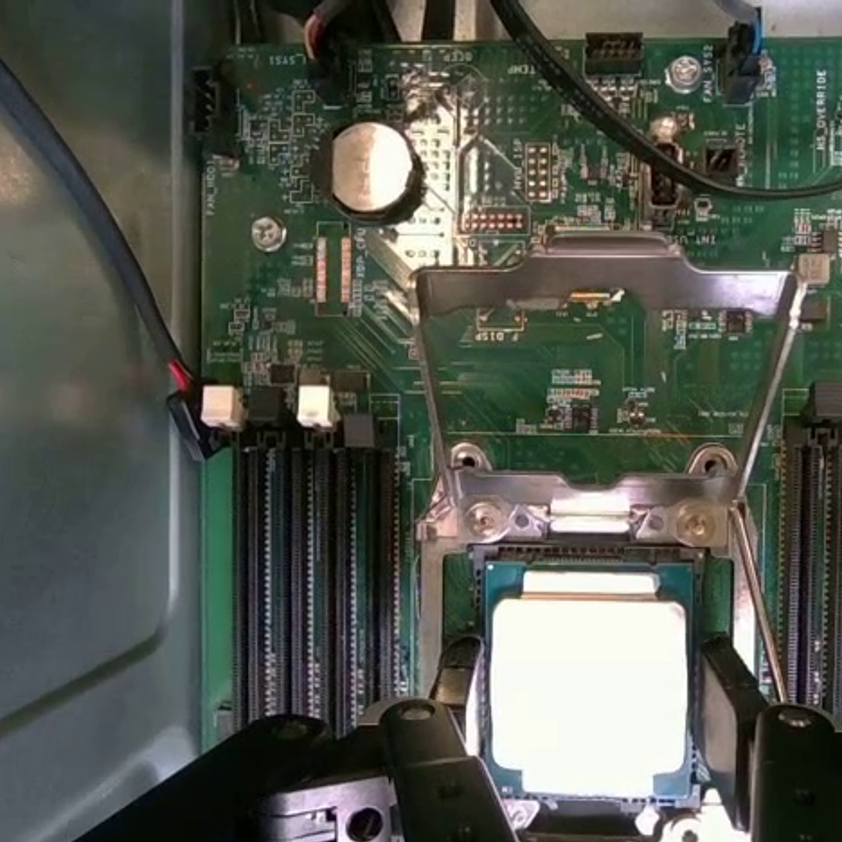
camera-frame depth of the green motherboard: 6.4 inches
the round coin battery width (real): 0.9 inches
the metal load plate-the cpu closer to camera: the metal load plate
